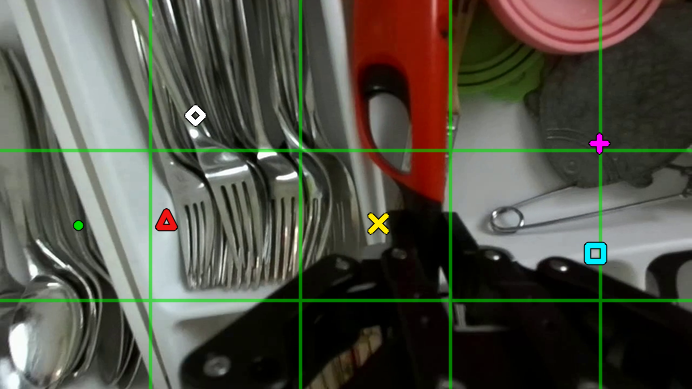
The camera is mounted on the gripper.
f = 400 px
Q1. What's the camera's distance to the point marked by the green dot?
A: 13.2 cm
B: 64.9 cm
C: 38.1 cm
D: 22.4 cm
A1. D

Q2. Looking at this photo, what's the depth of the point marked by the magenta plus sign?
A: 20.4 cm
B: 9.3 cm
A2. A

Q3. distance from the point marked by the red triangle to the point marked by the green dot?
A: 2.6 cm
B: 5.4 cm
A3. B

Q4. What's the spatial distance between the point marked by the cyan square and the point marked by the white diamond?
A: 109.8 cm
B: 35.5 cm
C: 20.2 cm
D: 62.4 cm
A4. C

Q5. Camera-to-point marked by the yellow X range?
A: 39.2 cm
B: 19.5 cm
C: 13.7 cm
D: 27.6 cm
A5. B

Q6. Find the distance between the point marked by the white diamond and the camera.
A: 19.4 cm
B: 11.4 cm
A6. A

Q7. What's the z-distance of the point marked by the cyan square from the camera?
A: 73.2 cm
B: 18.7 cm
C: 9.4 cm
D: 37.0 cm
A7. B

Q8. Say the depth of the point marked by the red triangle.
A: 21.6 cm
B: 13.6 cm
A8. A

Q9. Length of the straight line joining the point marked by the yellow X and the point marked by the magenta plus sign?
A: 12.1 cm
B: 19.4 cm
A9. A

